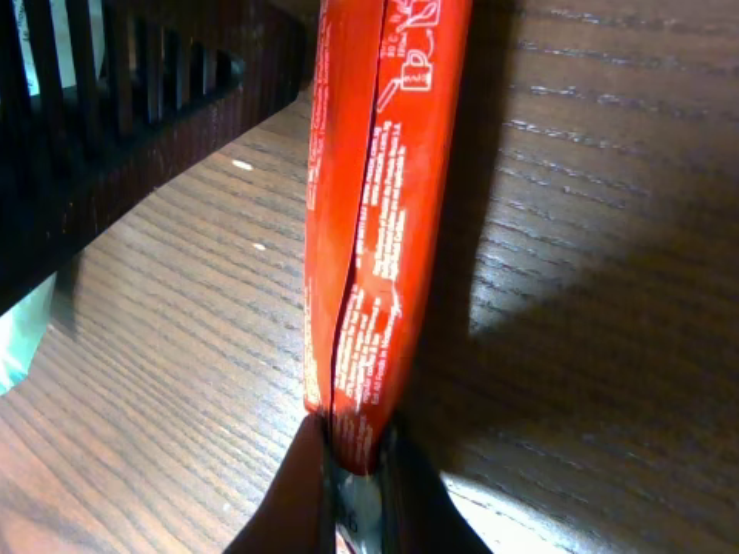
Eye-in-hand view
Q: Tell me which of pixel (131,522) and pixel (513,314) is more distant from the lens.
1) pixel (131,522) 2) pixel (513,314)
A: 1) pixel (131,522)
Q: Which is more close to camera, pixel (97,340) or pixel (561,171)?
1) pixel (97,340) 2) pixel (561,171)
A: 2) pixel (561,171)
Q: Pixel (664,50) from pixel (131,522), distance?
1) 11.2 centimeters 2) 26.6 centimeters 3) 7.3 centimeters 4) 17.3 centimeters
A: 4) 17.3 centimeters
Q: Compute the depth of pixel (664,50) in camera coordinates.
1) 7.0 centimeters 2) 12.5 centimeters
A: 1) 7.0 centimeters
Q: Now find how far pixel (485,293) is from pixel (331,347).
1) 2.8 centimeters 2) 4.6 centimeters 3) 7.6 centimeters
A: 1) 2.8 centimeters
